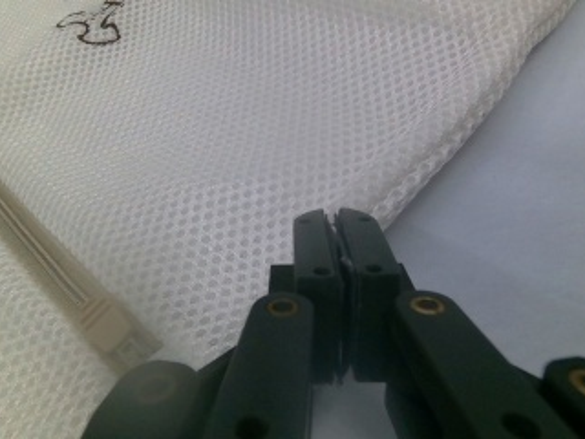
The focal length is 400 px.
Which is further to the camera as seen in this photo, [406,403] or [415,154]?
[415,154]

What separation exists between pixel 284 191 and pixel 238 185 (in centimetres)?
1.6

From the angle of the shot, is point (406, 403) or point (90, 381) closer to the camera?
point (406, 403)

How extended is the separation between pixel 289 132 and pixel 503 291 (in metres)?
0.08

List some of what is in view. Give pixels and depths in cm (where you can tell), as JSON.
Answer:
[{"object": "zipper", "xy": [21, 238], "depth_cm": 13.6}, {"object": "mesh bag", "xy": [258, 138]}]

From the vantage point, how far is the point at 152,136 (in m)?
0.16

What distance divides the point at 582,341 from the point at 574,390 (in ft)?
0.17

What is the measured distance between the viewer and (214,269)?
4.19 inches

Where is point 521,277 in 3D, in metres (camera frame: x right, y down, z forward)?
(0.061, 0.015, 0.104)

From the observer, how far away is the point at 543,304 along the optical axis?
100 mm

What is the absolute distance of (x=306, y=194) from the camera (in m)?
0.12

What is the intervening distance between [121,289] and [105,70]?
128 millimetres

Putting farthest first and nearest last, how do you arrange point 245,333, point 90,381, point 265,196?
point 265,196 → point 90,381 → point 245,333

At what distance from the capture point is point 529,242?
0.11 metres

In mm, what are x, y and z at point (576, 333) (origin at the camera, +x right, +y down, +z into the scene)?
(69, 28, 95)

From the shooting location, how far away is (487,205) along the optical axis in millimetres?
117

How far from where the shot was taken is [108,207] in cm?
13.5

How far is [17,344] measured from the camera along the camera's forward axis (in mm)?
102
